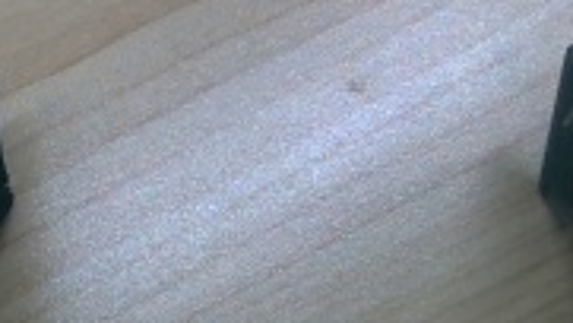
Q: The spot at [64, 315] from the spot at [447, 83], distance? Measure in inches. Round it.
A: Looks like 3 in.
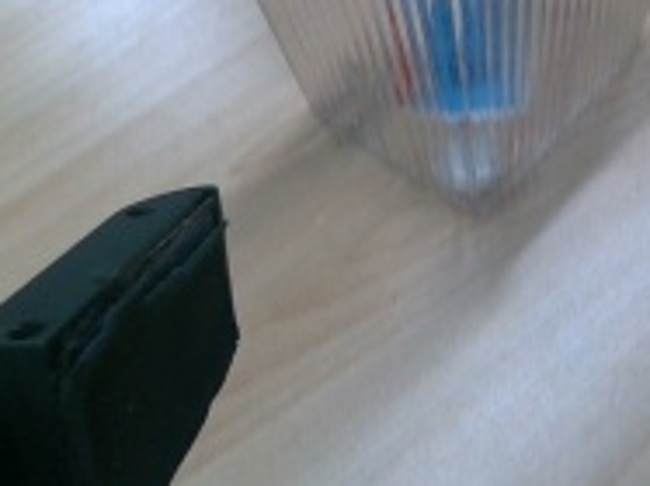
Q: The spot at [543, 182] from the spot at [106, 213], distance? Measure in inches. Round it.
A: Looks like 6 in.
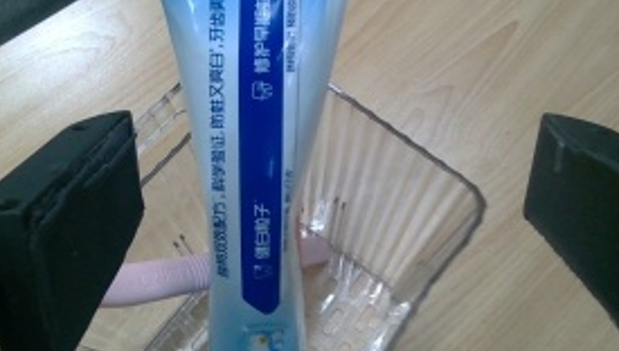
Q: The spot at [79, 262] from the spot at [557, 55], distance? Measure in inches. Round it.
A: Looks like 12 in.
